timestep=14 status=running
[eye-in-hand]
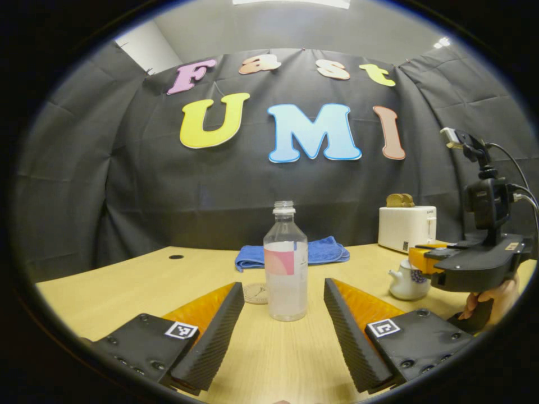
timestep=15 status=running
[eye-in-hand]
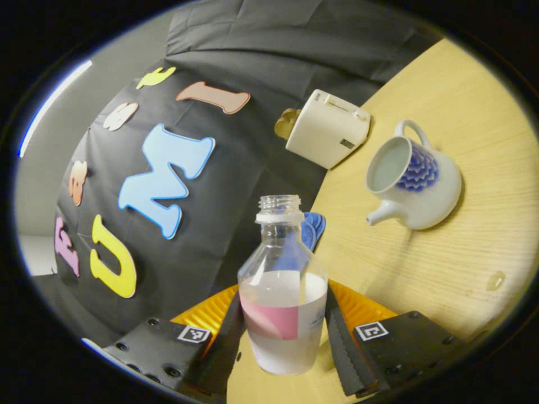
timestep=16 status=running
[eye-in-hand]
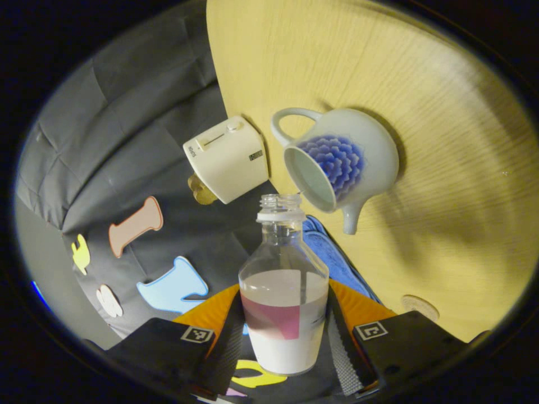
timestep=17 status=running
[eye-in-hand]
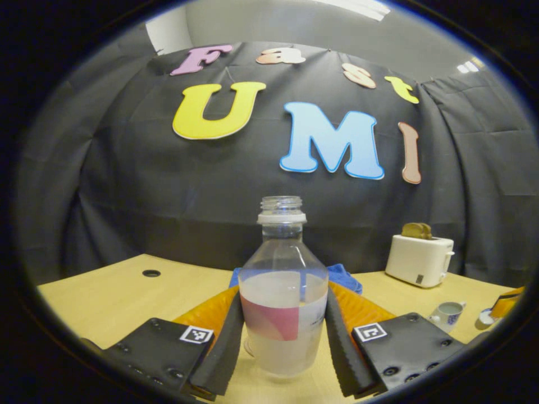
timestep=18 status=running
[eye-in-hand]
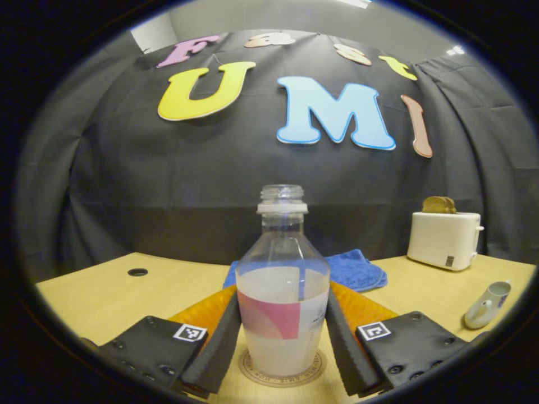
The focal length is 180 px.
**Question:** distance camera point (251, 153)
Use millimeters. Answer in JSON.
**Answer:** {"answer_mm": 466}

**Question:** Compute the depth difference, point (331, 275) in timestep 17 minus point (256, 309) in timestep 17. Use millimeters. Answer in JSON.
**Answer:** {"answer_mm": 382}

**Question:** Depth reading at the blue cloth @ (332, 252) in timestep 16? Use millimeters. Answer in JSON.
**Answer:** {"answer_mm": 383}

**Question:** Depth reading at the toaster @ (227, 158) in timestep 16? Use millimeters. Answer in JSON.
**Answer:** {"answer_mm": 351}

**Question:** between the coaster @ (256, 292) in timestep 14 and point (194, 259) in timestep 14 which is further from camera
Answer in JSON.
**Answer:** {"answer": "point (194, 259) in timestep 14"}

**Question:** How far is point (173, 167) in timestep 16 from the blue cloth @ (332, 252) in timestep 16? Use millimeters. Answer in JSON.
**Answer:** {"answer_mm": 492}

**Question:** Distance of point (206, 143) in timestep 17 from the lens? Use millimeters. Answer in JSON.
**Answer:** {"answer_mm": 557}

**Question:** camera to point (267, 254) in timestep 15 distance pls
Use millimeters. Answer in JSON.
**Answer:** {"answer_mm": 105}

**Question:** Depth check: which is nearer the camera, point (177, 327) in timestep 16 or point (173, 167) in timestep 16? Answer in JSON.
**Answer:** {"answer": "point (177, 327) in timestep 16"}

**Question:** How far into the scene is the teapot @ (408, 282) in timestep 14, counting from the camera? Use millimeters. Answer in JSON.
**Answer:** {"answer_mm": 207}

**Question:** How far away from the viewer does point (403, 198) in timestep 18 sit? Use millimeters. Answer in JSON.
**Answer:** {"answer_mm": 464}

